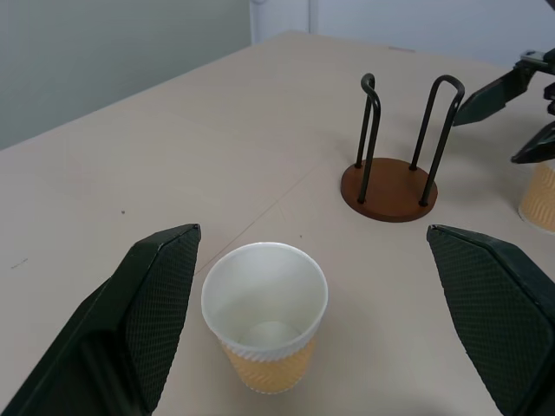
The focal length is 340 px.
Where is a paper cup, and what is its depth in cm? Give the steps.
Location: (264, 292)
Edge pixels: (240, 377), (280, 244)
Size in pixels = √((280 - 240)² + (377 - 244)²) = 139 px
Actual size ≈ 9.1 cm
Distance = focal length × actual size / size in pixels = 340 × 9.1 / 139 = 22.3 cm
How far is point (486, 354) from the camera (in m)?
0.075
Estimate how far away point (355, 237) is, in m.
0.342
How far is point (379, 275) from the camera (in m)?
0.307
